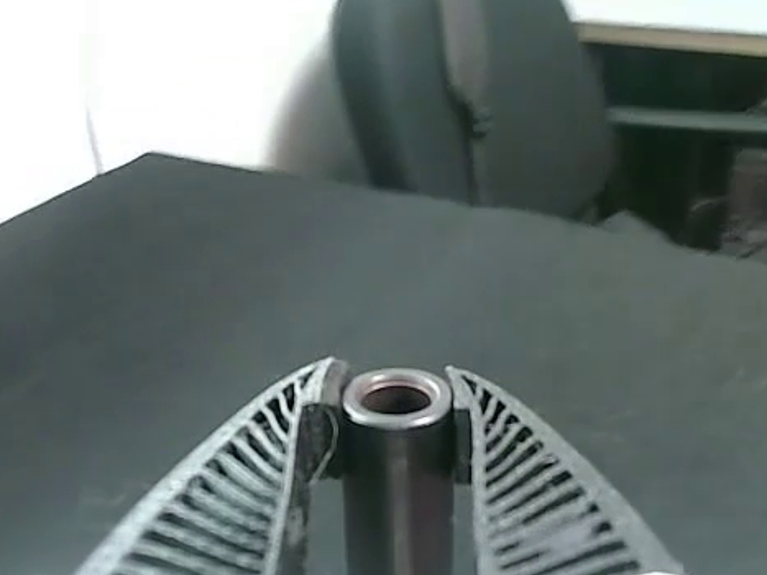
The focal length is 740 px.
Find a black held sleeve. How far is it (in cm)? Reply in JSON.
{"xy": [396, 500], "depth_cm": 12.0}
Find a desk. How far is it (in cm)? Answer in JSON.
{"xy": [766, 13], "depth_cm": 101.3}
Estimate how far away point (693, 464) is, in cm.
30.1
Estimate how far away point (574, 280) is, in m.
0.426
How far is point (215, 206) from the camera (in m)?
0.541
